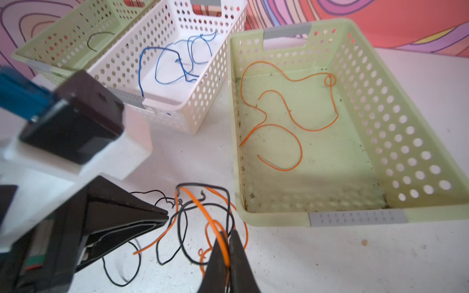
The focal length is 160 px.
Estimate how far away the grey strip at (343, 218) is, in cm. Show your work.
Real size ≈ 7.9 cm
Edge pixels: (309, 220), (405, 215)
Size in pixels = √((405 - 309)² + (220 - 215)²) = 96 px
Depth = focal length × real size / size in pixels = 160 × 7.9 / 96 = 13.2 cm
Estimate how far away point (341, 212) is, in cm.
14.6
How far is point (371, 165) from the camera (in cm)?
23.9
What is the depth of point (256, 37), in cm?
29.1
